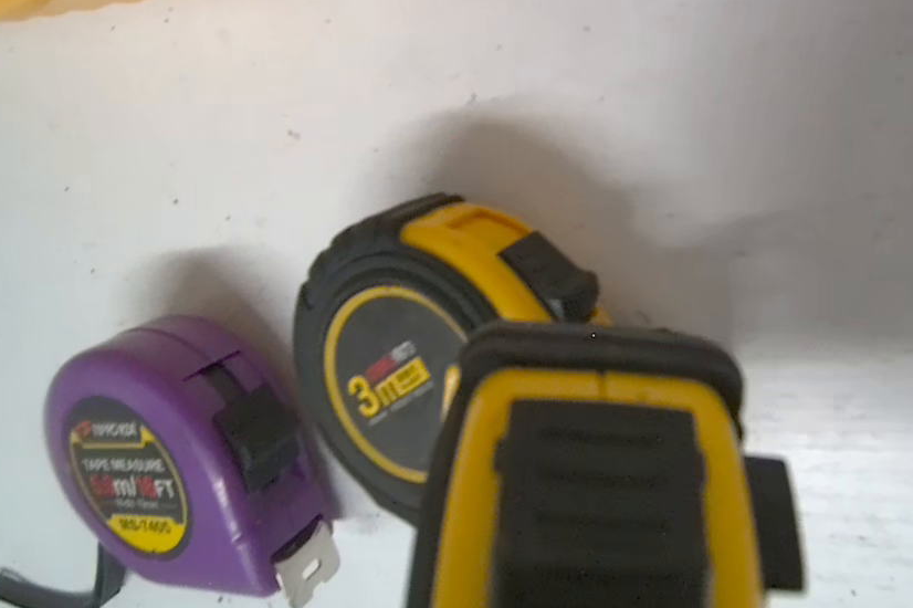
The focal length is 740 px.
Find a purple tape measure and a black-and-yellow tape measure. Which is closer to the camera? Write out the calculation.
Purple tape measure: pixel (186, 462), depth ≈ 17.9 cm
Black-and-yellow tape measure: pixel (436, 269), depth ≈ 13.5 cm
Depths: 13.5 < 17.9
Answer: black-and-yellow tape measure
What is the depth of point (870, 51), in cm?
12.9
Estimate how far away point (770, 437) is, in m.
0.15
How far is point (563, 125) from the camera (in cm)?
15.5
